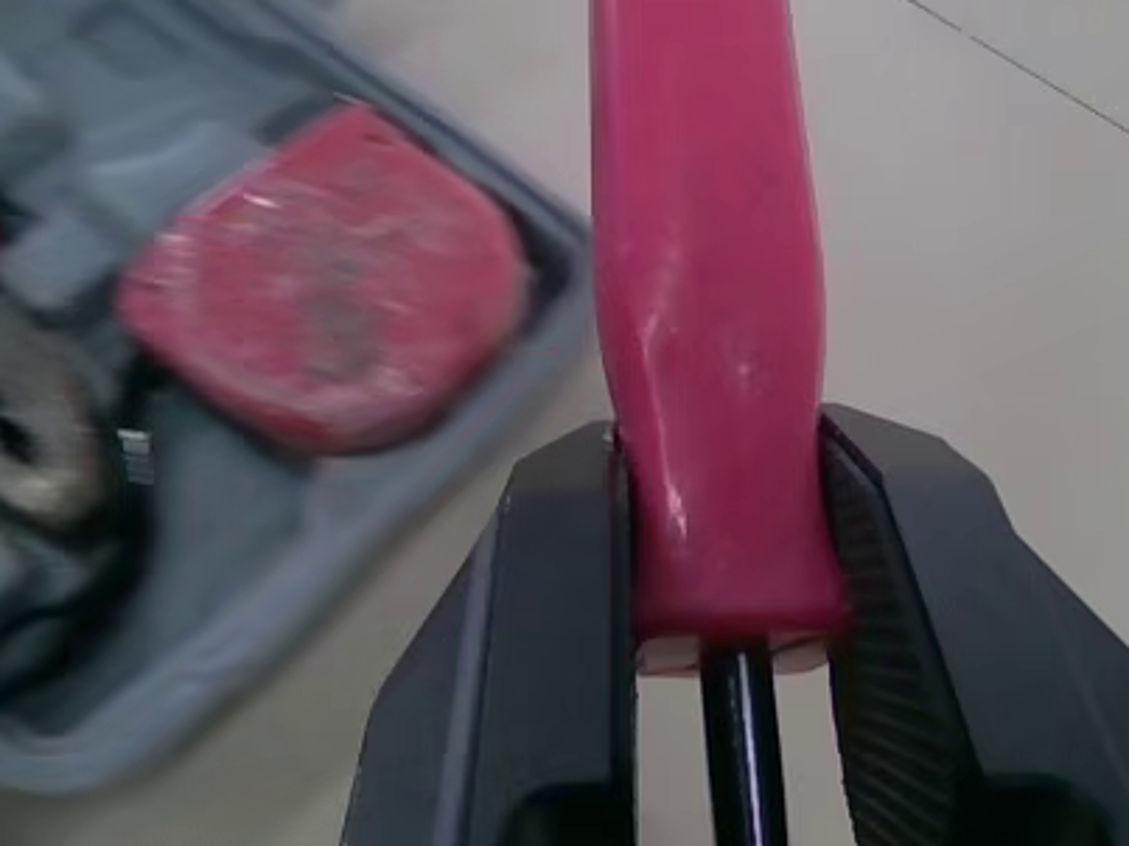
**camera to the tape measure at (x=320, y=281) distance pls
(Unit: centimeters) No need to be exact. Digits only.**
17

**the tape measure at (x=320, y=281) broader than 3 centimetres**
Yes.

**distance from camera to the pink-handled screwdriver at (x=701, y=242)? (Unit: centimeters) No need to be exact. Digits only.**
10

